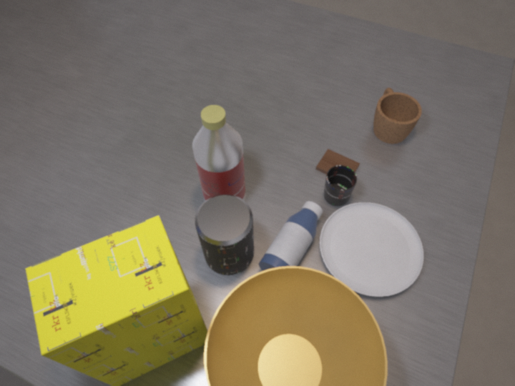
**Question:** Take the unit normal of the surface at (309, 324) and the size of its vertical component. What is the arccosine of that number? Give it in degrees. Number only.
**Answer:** 46

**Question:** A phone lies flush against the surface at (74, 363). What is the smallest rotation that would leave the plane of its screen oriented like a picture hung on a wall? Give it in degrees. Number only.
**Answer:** 0

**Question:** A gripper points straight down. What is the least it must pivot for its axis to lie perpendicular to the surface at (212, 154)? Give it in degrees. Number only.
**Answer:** 61

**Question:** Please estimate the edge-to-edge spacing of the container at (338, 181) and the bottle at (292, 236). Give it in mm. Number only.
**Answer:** 31

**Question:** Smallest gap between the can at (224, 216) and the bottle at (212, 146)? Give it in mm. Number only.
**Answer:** 30

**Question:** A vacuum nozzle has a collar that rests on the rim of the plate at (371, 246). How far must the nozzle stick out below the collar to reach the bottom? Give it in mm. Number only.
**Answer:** 9

